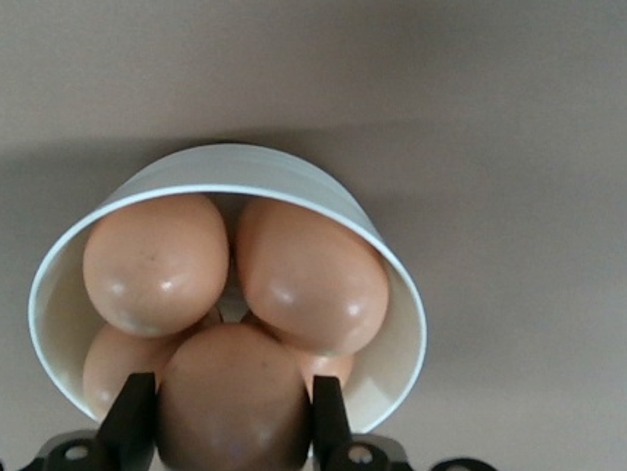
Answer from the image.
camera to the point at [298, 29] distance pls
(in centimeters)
about 16.2 cm

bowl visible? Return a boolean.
true

